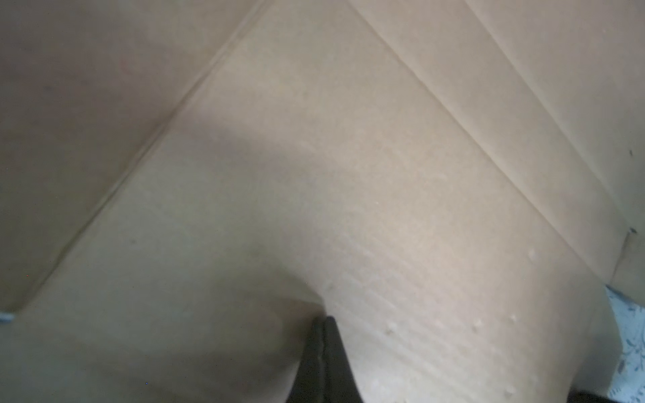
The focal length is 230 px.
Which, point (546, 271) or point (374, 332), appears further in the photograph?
point (546, 271)

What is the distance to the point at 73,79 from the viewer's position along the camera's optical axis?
2.90 inches

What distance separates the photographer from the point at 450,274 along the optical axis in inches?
4.62

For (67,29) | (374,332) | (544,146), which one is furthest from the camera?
(544,146)

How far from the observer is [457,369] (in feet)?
0.39

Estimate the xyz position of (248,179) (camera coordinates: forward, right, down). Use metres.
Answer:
(0.088, -0.029, -0.008)

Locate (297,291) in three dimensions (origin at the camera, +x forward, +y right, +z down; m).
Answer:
(0.094, -0.010, 0.035)

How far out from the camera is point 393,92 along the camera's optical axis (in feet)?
0.35

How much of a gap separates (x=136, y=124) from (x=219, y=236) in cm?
4.6

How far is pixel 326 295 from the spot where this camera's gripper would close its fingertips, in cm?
1.4

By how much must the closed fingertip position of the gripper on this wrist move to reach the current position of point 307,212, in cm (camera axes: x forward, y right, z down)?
(0.1, -0.6, -4.6)

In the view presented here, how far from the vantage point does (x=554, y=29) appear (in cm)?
14.3

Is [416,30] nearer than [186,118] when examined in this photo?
No

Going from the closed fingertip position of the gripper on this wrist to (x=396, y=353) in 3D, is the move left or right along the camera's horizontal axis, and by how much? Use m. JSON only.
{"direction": "right", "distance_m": 0.036}

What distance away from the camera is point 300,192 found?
9.4cm

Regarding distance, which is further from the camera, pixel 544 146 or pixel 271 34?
pixel 544 146

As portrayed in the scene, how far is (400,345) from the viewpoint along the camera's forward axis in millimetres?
109

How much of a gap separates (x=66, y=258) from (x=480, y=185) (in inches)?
6.99

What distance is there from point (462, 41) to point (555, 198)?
108 millimetres

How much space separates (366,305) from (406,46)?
11.6 cm

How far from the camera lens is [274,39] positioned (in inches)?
3.59

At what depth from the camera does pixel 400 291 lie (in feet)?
0.36

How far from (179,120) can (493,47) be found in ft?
0.53

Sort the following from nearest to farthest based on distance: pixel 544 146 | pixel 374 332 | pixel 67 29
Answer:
pixel 67 29, pixel 374 332, pixel 544 146

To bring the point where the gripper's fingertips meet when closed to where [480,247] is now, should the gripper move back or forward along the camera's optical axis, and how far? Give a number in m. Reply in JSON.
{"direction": "forward", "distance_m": 0.029}

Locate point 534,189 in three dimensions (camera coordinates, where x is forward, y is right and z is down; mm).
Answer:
(136, 127, -7)

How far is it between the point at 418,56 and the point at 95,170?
5.48 inches
